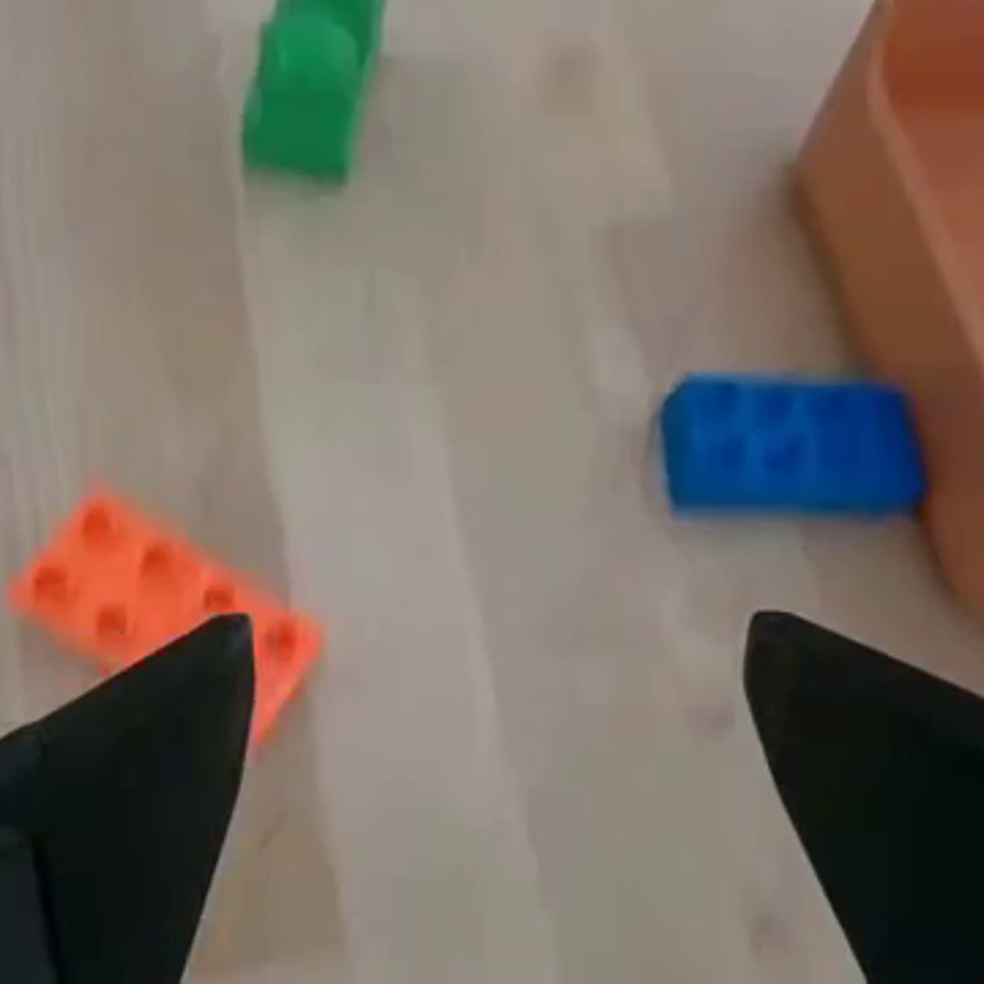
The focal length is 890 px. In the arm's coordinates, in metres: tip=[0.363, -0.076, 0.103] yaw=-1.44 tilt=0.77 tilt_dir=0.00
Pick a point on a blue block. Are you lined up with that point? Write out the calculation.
Blue block: pixel (791, 446)
Where the gripper would land if lowered vertically: (398, 754)
Error right in the image: about 0.098 m
Error up in the image: about 0.076 m
Image right, in the arm's axes = (cos(yaw), sin(yaw)) = (cos(-1.44), sin(-1.44)) = (0.130, -0.991)
Image up, in the arm's axes = (-sin(yaw), cos(yaw)) = (0.991, 0.130)
Move = error right * image right + error up * image up = 0.098 * (0.130, -0.991) + 0.076 * (0.991, 0.130) = (0.088, -0.087) m
Target = tip + move = (0.363, -0.076) + (0.088, -0.087) = (0.451, -0.163) m
Length of the move = sqrt(0.088^2 + (-0.087)^2) = 0.124 m
Lined up (within 0.02 m)? 0.124 >= 0.02, so no
